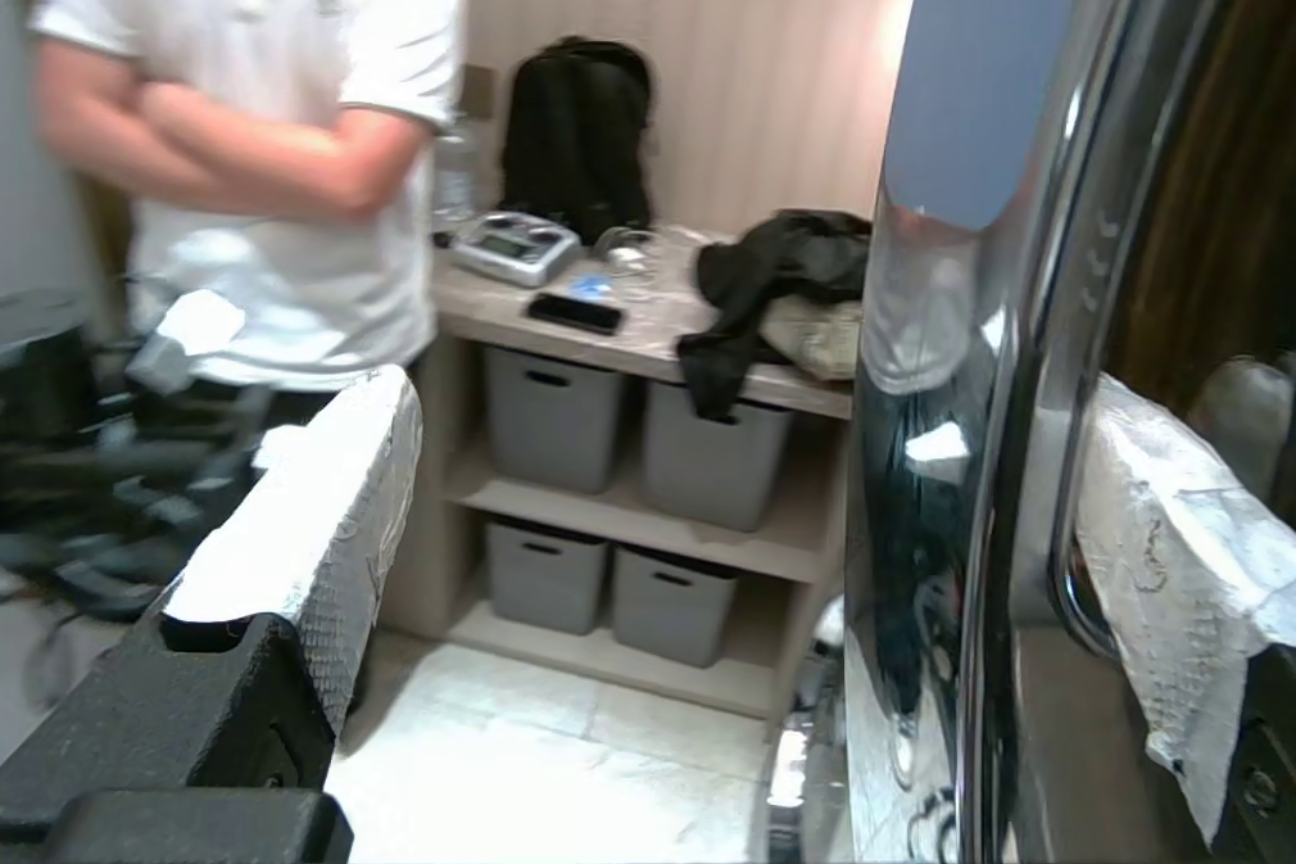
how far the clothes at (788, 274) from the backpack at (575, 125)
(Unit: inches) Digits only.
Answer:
16.1
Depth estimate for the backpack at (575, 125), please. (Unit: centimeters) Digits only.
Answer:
129.8
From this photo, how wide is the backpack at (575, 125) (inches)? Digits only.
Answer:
8.7
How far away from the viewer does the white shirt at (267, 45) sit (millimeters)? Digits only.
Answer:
932
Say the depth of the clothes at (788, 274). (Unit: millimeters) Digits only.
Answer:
1210
